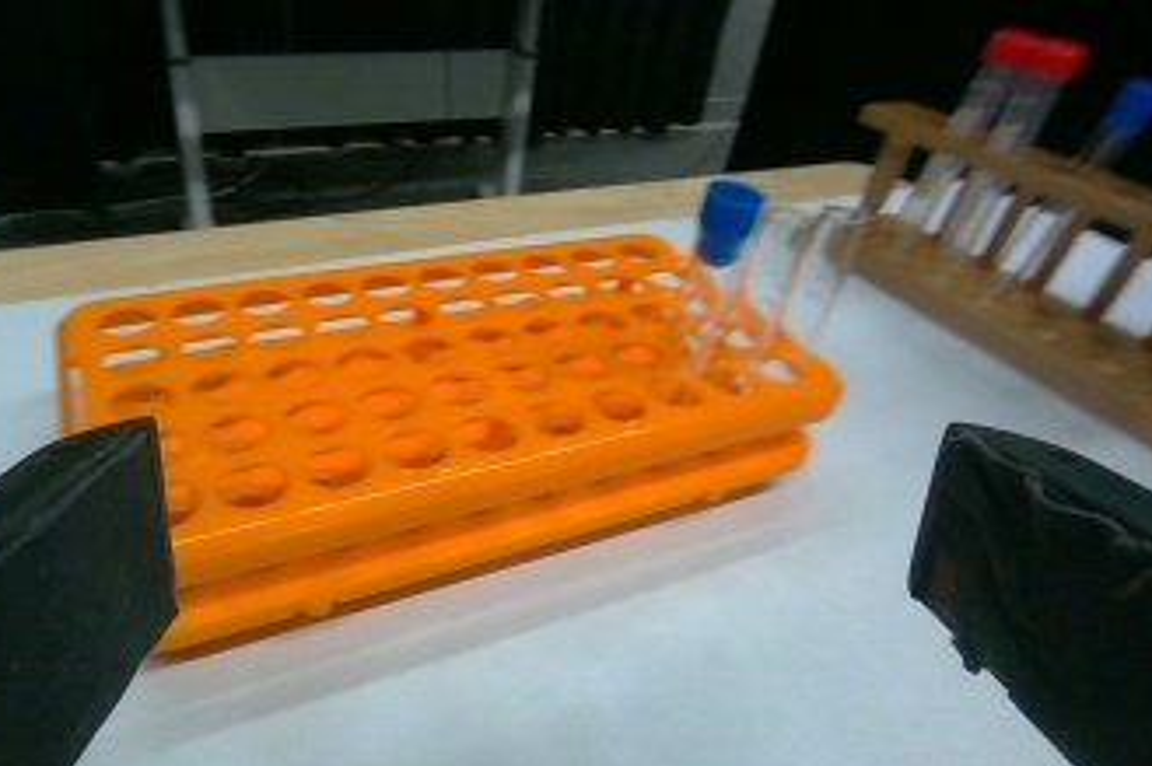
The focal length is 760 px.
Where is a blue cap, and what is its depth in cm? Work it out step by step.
Pixel: (733, 201)
Edges: (710, 259), (740, 184)
Size in the image = √((740 - 710)² + (259 - 184)²) = 81 px
Real size ≈ 2.1 cm
Depth = focal length · real size / size in the image = 760 · 2.1 / 81 = 19.7 cm
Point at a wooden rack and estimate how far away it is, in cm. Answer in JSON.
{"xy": [1104, 365], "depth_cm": 35.4}
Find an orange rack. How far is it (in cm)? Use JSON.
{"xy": [439, 410], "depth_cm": 22.8}
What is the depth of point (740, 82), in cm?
262.8
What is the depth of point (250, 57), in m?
1.530
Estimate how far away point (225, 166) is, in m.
2.026
